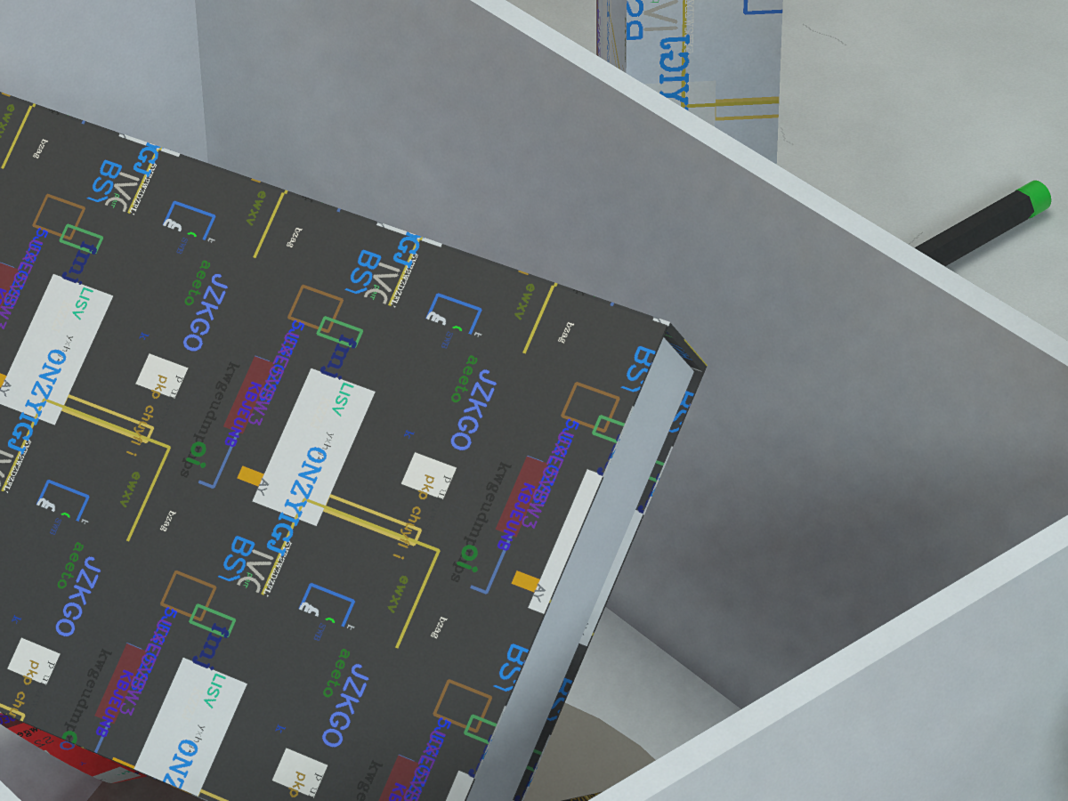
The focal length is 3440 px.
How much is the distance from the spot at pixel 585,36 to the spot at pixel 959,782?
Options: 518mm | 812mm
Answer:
518mm
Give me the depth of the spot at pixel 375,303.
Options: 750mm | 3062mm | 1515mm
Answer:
750mm
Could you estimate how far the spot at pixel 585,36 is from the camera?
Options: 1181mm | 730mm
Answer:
1181mm
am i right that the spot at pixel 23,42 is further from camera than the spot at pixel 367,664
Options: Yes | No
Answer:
Yes
